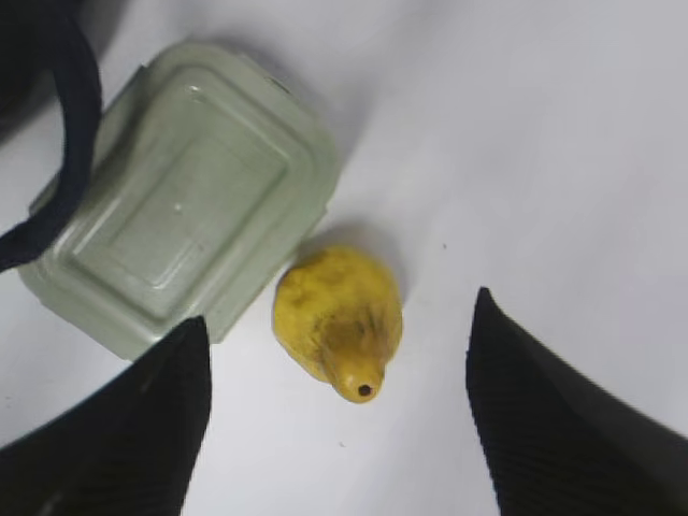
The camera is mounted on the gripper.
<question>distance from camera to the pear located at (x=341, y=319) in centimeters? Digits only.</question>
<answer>24.5</answer>
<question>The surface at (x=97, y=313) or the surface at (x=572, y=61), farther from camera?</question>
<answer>surface at (x=572, y=61)</answer>
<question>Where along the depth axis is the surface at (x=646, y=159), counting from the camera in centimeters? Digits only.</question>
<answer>31.6</answer>
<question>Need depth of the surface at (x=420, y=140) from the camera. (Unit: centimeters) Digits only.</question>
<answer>30.5</answer>
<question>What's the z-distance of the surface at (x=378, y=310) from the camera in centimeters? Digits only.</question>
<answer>25.4</answer>
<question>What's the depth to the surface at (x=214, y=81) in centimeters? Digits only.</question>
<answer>23.3</answer>
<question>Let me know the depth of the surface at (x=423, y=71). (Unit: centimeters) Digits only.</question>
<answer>30.1</answer>
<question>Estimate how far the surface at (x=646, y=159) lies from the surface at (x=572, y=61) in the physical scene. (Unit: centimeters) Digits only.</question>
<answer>7.4</answer>
